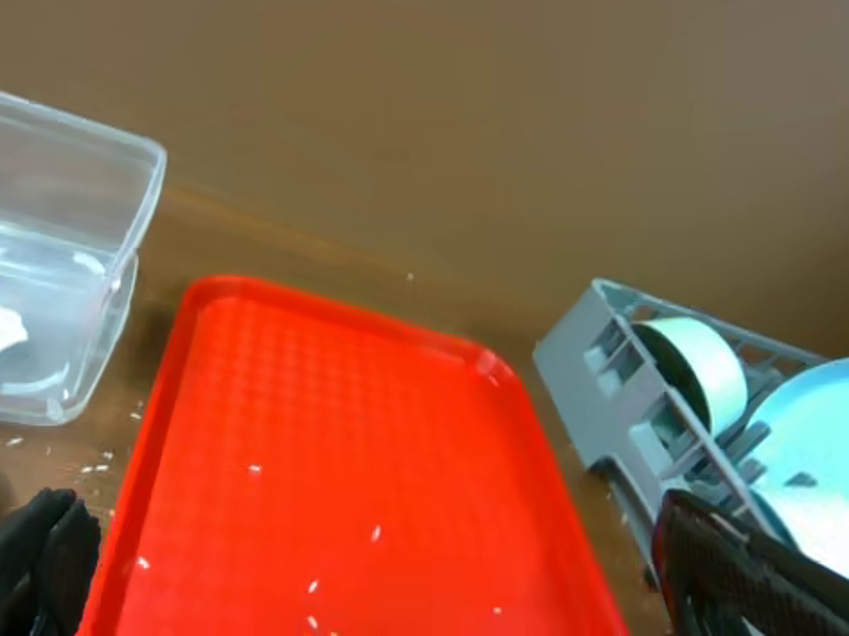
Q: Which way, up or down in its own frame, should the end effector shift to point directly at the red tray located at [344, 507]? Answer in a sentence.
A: In the gripper's own frame, the vertical direction toward the red tray located at [344, 507] is down.
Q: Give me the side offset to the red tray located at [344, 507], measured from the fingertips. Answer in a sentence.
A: The TCP must translate sideways to align with the red tray, by 1.9 cm to the left.
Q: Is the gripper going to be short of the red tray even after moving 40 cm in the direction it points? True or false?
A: false
